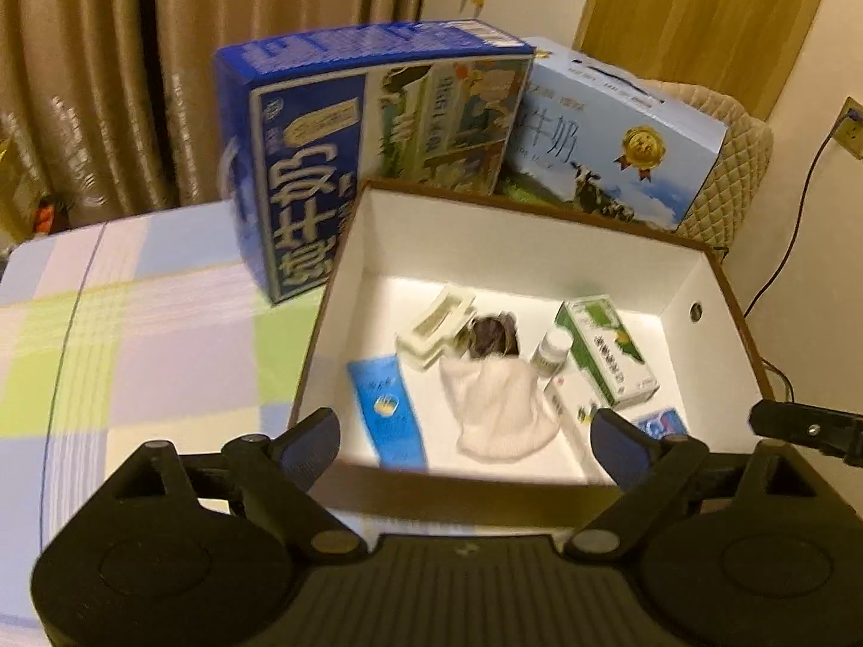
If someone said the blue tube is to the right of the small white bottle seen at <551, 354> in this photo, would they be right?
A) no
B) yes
A
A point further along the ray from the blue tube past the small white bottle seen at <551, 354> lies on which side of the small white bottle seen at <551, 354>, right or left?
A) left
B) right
B
